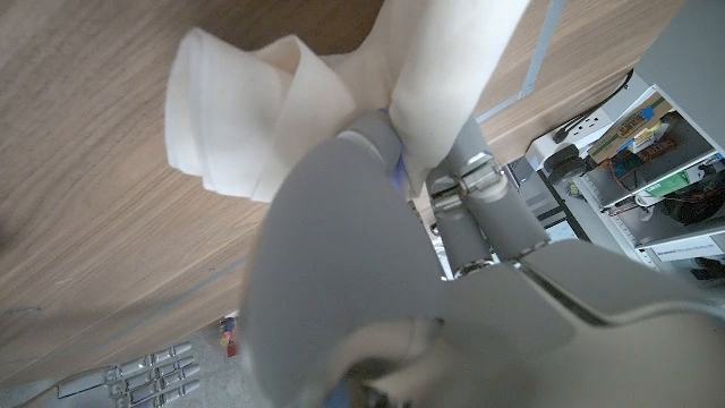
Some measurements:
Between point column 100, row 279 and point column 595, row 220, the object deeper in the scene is point column 595, row 220.
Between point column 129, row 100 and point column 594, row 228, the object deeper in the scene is point column 594, row 228.
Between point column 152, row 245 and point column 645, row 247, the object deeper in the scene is point column 645, row 247.
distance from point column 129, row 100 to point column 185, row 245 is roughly 24.4 cm
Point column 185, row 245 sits 37.7 cm from the camera.
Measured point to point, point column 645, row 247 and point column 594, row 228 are 28.2 cm apart.
